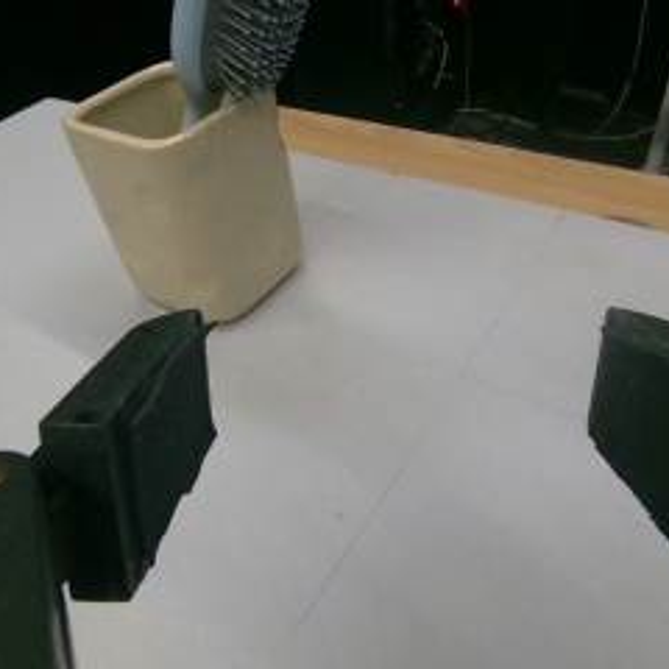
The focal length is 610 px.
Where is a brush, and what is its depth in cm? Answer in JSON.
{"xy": [232, 34], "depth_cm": 24.5}
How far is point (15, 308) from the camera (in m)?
0.356
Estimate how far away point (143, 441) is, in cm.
7.4
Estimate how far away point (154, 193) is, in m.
0.264
